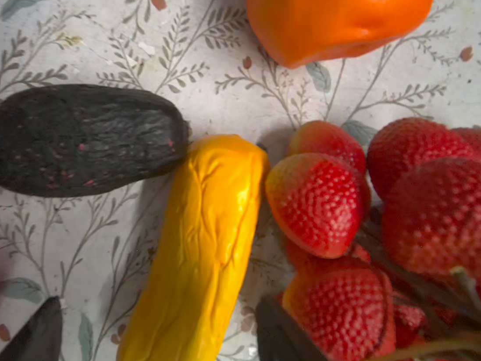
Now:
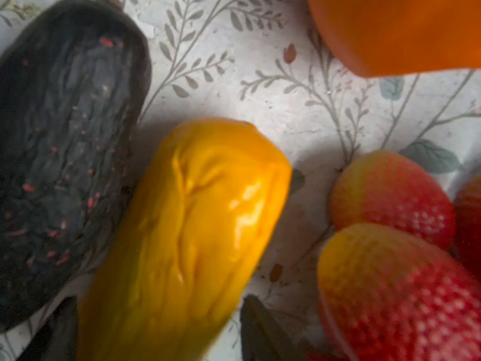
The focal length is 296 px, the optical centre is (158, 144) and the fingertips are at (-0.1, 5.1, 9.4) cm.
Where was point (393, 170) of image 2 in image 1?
[320, 129]
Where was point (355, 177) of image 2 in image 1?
[296, 137]
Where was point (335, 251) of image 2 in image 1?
[275, 169]
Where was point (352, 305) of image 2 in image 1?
[282, 192]
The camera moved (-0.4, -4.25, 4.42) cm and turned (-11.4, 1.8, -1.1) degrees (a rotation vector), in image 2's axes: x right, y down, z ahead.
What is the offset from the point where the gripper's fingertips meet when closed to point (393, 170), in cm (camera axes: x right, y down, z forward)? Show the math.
In image 1: (320, 129)
Lens distortion: small
With the camera's turn undone = (320, 129) rotated by (11.4, -1.8, 1.1) degrees = (313, 72)
Shift in y = 72 - 170 = -98 px
Pixels from centre = 72 - 144 = -72 px
Depth = (focal length * move down - pixels from centre * move ahead) / shift = (296 * (-4.25) - (-72) * 4.42) / (-98) = (-1258 - (-318.24)) / (-98) = -939.76 / (-98) = 9.6 cm
Right of the camera = (x - centre x) * depth / focal length = (393 - 158) * 9.6 / 296 = 7.6 cm
Down from the camera = (y - centre y) * depth / focal length = (170 - 144) * 9.6 / 296 = 0.8 cm
Offset = (right, down, depth) - fingertips = (7.6, 0.8, 9.6) - (-0.1, 5.1, 9.4) = (7.7, -4.3, 0.2) cm
Between the fingers? no
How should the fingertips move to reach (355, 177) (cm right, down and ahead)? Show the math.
In image 1: (296, 137)
Lens distortion: small
With the camera's turn undone = (296, 137) rotated by (11.4, -1.8, 1.1) degrees = (289, 80)
Shift in y = 80 - 177 = -97 px
Pixels from centre = 80 - 144 = -64 px
Depth = (focal length * move down - pixels from centre * move ahead) / shift = (296 * (-4.25) - (-64) * 4.42) / (-97) = (-1258 - (-282.88)) / (-97) = -975.12 / (-97) = 10.1 cm
Right of the camera = (x - centre x) * depth / focal length = (355 - 158) * 10.1 / 296 = 6.7 cm
Down from the camera = (y - centre y) * depth / focal length = (177 - 144) * 10.1 / 296 = 1.1 cm
Offset = (right, down, depth) - fingertips = (6.7, 1.1, 10.1) - (-0.1, 5.1, 9.4) = (6.8, -4.0, 0.7) cm
Between the fingers? no
